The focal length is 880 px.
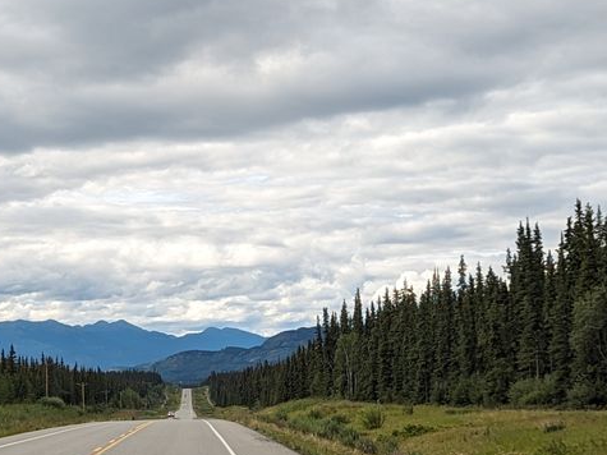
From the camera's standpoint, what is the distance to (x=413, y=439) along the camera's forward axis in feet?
160

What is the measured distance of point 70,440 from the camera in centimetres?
3420

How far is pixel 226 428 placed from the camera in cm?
5053

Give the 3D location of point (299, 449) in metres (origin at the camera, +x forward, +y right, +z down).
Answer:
(28.73, -0.16, 7.29)

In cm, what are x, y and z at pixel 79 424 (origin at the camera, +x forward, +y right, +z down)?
(6334, -1659, 1463)

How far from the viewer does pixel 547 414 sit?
54.3 m

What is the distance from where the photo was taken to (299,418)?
54806 mm

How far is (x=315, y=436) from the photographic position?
123ft

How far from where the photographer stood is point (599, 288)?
3188 inches

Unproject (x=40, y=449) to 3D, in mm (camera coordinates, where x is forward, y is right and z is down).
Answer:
(27706, -8591, 7232)

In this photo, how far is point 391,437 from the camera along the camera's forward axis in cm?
4775

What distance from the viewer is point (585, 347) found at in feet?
265
